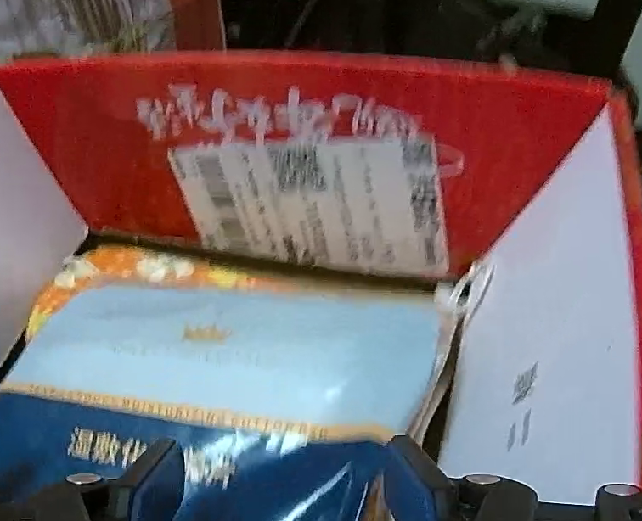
1. Please give distance of the point at (202, 324) from the point at (620, 84). Answer in metres.
Looks like 0.814 m.
2. Which one is closer up, the point at (103, 193) or the point at (202, 324)?
It's the point at (202, 324).
3. what is distance of the point at (125, 17) to the camera
Answer in metres.
It's 0.790 m away.
4. Quick one: depth of the point at (61, 241)? Answer in metres.
0.342 m from the camera.
5. Estimate the distance from the camera to the point at (509, 88). Answer in metres.
Roughly 0.234 m from the viewpoint.
6. For this image, determine the depth of the point at (587, 182). Answer in metres.
The point at (587, 182) sits about 0.218 m away.
7. Could you estimate how far the point at (620, 84) is from the camera? Answer in metres.
0.828 m from the camera.
8. I want to know how far the point at (587, 182) is from the point at (509, 88). Answer in metres.
The distance is about 0.047 m.
